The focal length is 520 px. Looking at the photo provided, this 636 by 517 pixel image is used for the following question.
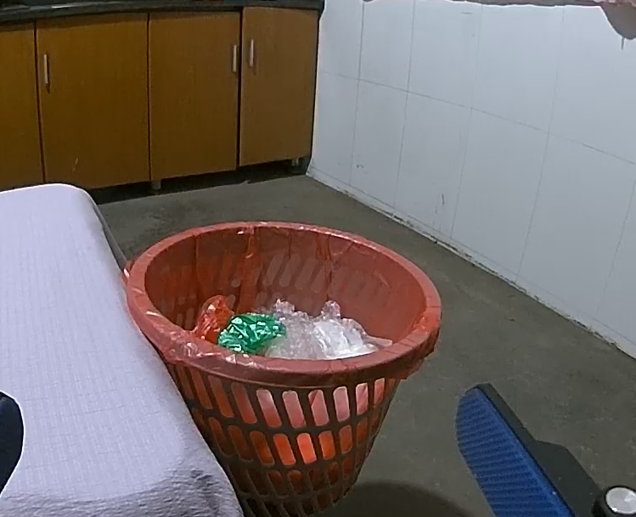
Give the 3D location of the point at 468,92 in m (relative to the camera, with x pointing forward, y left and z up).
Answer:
(1.557, -0.487, 0.514)

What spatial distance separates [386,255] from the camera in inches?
21.37

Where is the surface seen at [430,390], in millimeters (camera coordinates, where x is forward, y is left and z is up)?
(1096, -249, -283)

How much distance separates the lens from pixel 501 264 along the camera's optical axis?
1.595m

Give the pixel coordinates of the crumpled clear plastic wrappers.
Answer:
(318, 335)

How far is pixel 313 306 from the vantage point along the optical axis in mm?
603

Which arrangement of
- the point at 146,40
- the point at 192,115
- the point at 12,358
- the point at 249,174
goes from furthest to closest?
the point at 249,174 > the point at 192,115 > the point at 146,40 > the point at 12,358

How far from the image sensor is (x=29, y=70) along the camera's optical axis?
4.924 ft

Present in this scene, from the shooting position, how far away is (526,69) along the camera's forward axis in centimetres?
135.8

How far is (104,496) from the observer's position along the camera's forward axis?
0.239m

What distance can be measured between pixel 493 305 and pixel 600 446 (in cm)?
57.2

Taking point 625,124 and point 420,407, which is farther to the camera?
point 625,124

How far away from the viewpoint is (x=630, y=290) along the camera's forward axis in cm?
122.9

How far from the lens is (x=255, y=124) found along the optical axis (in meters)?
2.108

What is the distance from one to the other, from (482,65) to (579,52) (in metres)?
0.346

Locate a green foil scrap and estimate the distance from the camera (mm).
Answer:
(246, 328), 503 mm

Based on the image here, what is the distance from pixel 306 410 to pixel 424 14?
5.218ft

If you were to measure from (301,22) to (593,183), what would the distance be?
1351mm

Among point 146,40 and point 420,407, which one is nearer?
point 420,407
